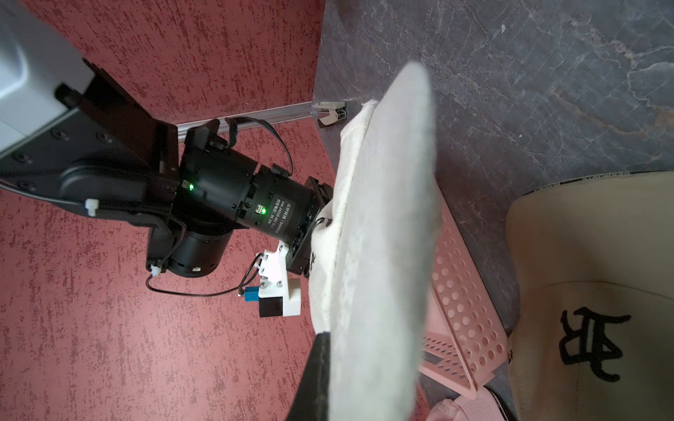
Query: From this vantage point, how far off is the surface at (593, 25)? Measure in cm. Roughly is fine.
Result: It's 17 centimeters away.
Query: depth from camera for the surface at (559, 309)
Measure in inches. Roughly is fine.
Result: About 8 inches from the camera.
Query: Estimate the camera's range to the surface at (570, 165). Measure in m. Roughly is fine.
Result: Depth: 0.20 meters.
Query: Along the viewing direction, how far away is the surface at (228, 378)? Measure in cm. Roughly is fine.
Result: Close to 53 centimeters.
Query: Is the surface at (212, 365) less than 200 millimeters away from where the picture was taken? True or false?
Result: false
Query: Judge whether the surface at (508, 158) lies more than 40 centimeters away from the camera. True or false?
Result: false
